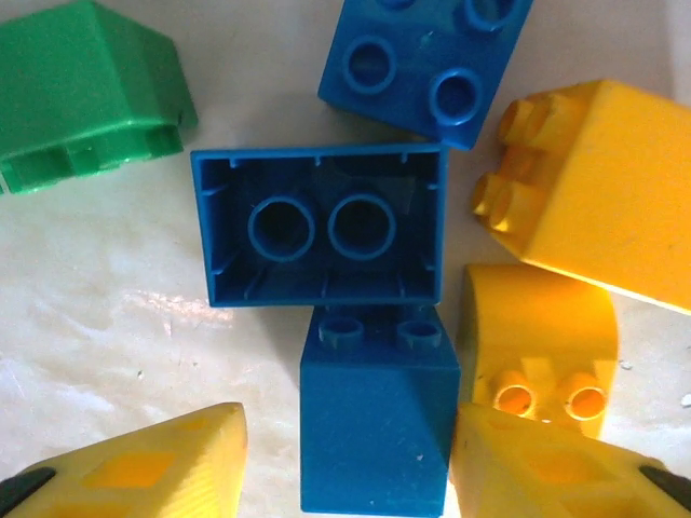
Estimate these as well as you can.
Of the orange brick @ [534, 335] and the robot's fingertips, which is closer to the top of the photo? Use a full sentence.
The orange brick @ [534, 335] is nearer the top of the photo than the robot's fingertips.

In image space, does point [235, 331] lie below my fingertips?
No.

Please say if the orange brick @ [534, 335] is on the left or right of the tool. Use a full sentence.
To bring the tool in line with the orange brick @ [534, 335], nudge it right.

